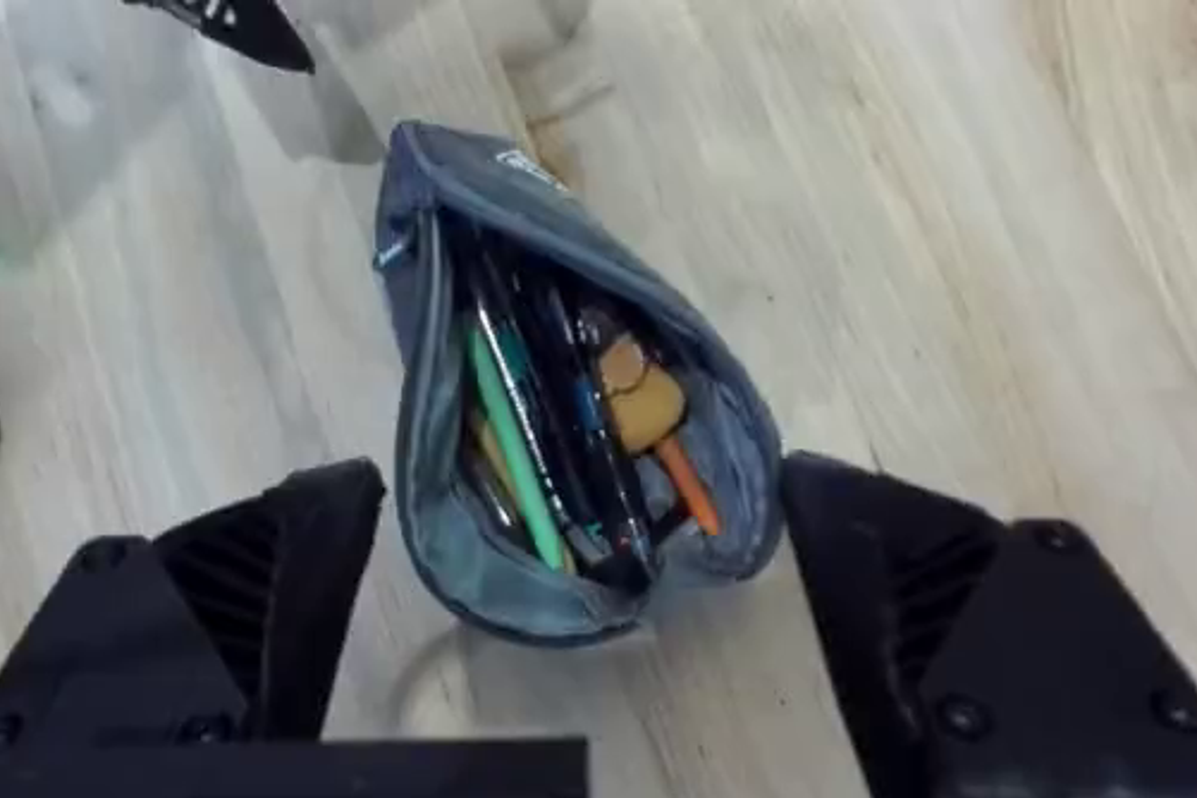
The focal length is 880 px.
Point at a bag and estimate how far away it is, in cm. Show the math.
Position in the image: (459, 177)
Opposite edges: (403, 390), (738, 363)
Span in the image = √((738 − 403)² + (390 − 363)²) = 336 px
True span ≈ 11.9 cm
Depth = focal length × true span ÷ span in the image = 880 × 11.9 ÷ 336 = 31.2 cm
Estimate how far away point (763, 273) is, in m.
0.393
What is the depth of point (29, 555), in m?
0.411
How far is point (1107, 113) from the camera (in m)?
0.387
